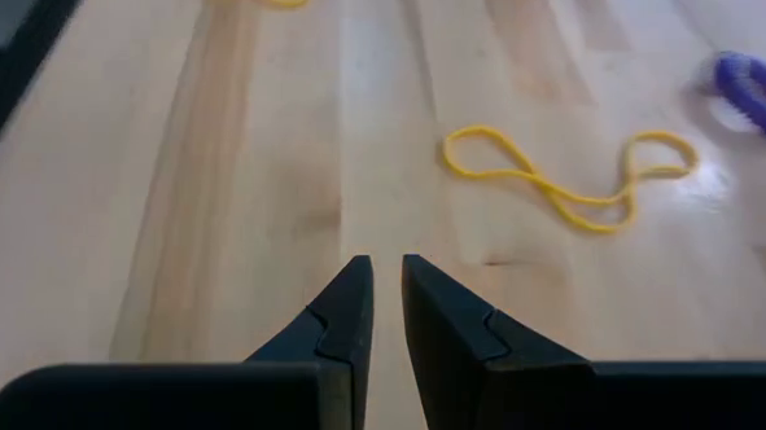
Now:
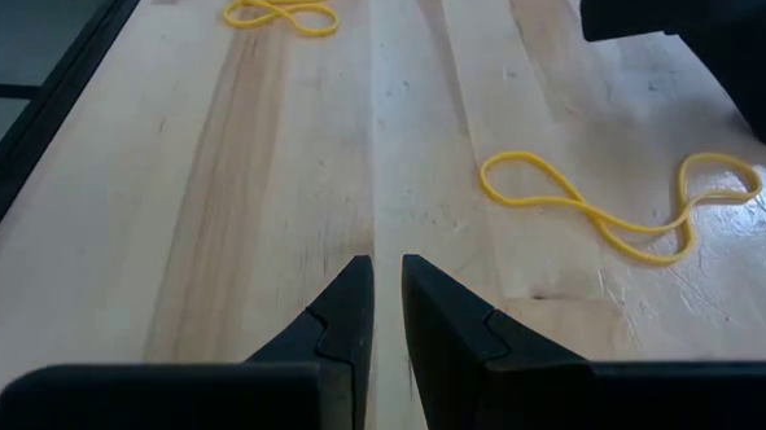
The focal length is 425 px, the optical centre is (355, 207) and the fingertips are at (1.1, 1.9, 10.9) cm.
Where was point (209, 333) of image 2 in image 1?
[181, 309]
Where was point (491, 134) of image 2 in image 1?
[456, 108]
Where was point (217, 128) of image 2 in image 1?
[187, 98]
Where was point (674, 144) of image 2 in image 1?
[624, 122]
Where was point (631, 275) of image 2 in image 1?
[579, 242]
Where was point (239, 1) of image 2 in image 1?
out of view
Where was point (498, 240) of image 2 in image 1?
[457, 210]
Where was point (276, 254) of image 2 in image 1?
[247, 225]
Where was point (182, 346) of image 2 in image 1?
[154, 323]
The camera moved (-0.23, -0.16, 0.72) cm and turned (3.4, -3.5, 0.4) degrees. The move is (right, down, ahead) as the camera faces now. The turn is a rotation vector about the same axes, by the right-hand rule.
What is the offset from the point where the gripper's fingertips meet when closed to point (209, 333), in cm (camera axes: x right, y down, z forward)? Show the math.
In image 1: (181, 309)
Lens distortion: small
Corrected for the turn = (181, 309) rotated by (-3.4, 3.5, -0.4) degrees = (209, 335)
Disparity in y = 335 - 333 = 2 px, too small to triangulate
Depth ≈ 13.7 cm
Right of the camera = (x - centre x) · depth / focal length = (209 - 355) · 13.7 / 425 = -4.7 cm
Down from the camera = (y - centre y) · depth / focal length = (333 - 207) · 13.7 / 425 = 4.1 cm
From the fingertips = (right, down, depth) - fingertips = (-4.7, 4.1, 13.7) - (1.1, 1.9, 10.9) = (-5.8, 2.2, 2.8) cm
If I closed now, would that point be between the fingertips? no
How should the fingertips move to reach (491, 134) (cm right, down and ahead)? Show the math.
In image 1: (456, 108)
Lens distortion: small
Corrected for the turn = (456, 108) rotated by (-3.4, 3.5, -0.4) degrees = (482, 132)
Disparity in x = 482 - 491 = -9 px, too small to triangulate
Depth ≈ 19.9 cm
Right of the camera = (x - centre x) · depth / focal length = (491 - 355) · 19.9 / 425 = 6.4 cm
Down from the camera = (y - centre y) · depth / focal length = (134 - 207) · 19.9 / 425 = -3.4 cm
From the fingertips = (right, down, depth) - fingertips = (6.4, -3.4, 19.9) - (1.1, 1.9, 10.9) = (5.3, -5.3, 9.0) cm
If I closed now, would that point be between the fingertips? no
